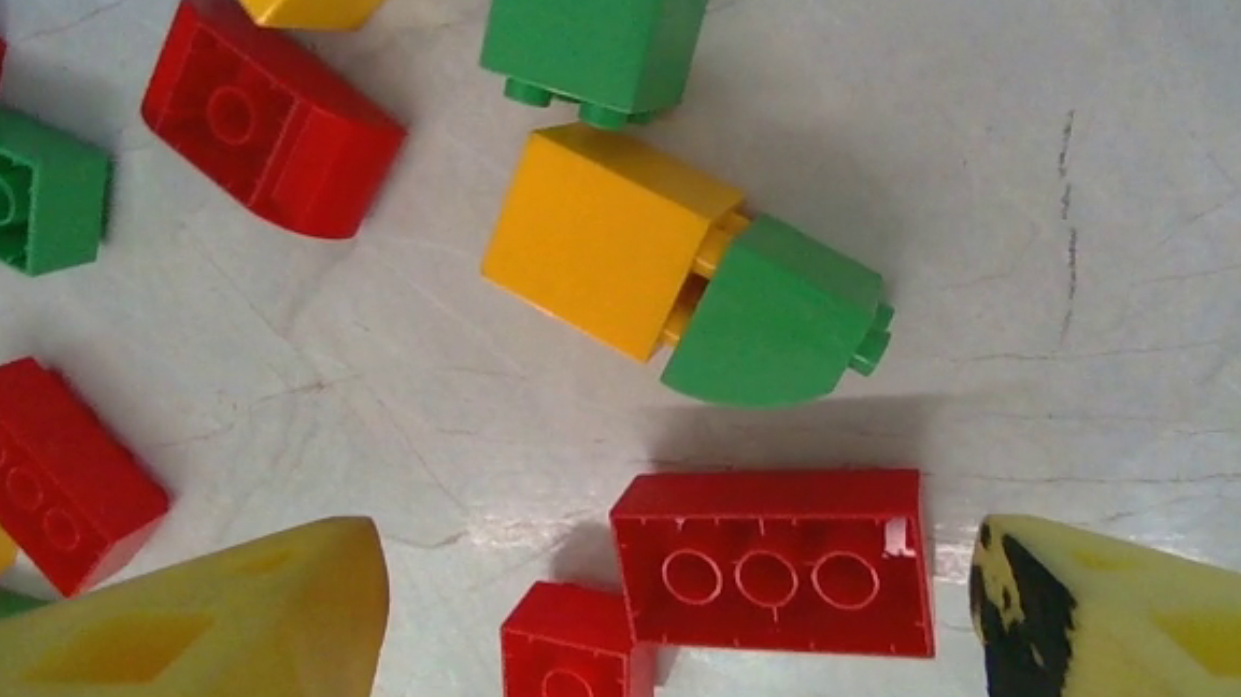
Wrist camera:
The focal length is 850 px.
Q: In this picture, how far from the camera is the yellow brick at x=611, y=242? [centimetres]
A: 15.8 centimetres
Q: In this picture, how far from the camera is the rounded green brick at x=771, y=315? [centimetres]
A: 15.2 centimetres
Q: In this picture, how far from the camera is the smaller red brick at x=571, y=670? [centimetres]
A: 19.2 centimetres
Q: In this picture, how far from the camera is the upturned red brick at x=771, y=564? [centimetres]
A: 17.6 centimetres
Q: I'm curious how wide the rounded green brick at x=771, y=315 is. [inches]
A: 1.3 inches
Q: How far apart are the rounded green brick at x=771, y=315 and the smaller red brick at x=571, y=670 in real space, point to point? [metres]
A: 0.102 metres
